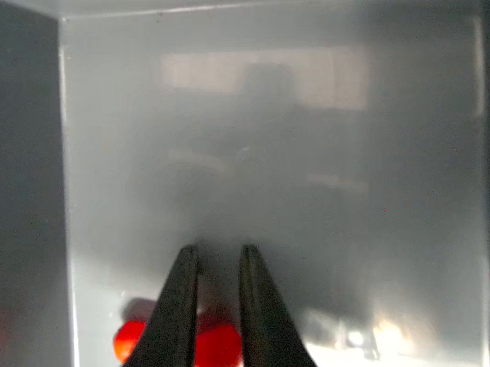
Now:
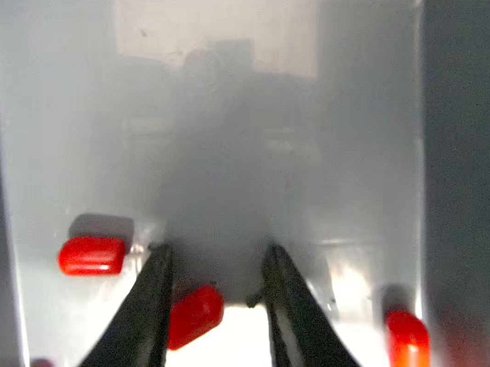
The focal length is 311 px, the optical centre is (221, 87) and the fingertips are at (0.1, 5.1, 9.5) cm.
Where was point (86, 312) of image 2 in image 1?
out of view
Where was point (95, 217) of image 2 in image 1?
[146, 302]
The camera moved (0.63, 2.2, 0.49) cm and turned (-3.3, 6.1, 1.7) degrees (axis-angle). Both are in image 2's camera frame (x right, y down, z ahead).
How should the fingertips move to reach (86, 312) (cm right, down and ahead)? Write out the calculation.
In image 1: out of view, so can't triangulate
Depth ≈ 9.6 cm
Right of the camera ≈ -4.2 cm
Down from the camera ≈ 6.5 cm
From the fingertips = (right, down, depth) - fingertips = (-4.2, 6.5, 9.6) - (0.1, 5.1, 9.5) = (-4.3, 1.4, 0.1) cm
Between the fingers? maybe
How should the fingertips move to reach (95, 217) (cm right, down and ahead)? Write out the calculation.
In image 1: (146, 302)
Lens distortion: small, but non-square pixels can throw off triangulation
Depth ≈ 9.4 cm
Right of the camera ≈ -3.8 cm
Down from the camera ≈ 3.7 cm
From the fingertips = (right, down, depth) - fingertips = (-3.8, 3.7, 9.4) - (0.1, 5.1, 9.5) = (-3.9, -1.4, -0.1) cm
Between the fingers? maybe
